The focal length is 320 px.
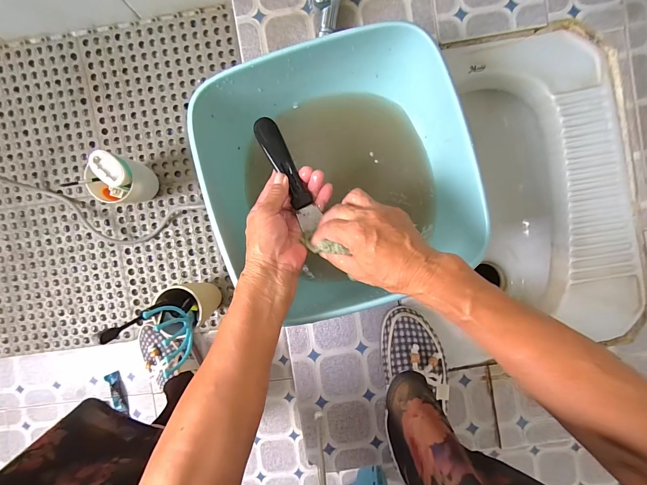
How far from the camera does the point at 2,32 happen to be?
57.0 centimetres

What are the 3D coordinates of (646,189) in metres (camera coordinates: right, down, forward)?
(0.492, -0.080, 0.484)

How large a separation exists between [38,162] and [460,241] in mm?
755

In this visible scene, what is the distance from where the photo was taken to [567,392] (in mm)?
250

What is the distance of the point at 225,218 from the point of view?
1.364 feet

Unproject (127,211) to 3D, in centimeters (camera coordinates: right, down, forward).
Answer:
(-37.3, -5.8, 60.5)

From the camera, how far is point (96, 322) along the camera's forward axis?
0.620 metres

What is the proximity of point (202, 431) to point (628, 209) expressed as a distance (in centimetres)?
64.4

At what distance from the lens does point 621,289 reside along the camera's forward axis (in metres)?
0.502

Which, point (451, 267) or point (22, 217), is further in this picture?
point (22, 217)

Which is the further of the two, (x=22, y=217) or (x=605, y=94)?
(x=22, y=217)

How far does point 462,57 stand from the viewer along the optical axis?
19.52 inches

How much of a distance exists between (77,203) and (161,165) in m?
0.177

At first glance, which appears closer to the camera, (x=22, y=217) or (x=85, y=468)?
(x=85, y=468)

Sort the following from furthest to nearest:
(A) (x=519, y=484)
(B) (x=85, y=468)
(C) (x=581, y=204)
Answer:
(C) (x=581, y=204)
(B) (x=85, y=468)
(A) (x=519, y=484)

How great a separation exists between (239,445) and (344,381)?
0.805 feet

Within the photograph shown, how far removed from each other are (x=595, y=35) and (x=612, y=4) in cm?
4.5

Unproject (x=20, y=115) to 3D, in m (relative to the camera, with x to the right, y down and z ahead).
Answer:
(-0.571, -0.239, 0.599)

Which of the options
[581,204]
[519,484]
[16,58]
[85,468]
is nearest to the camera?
[519,484]

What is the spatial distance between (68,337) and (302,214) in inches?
22.51

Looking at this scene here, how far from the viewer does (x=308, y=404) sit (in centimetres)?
50.1

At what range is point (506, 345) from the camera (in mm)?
277

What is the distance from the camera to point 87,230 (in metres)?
0.608
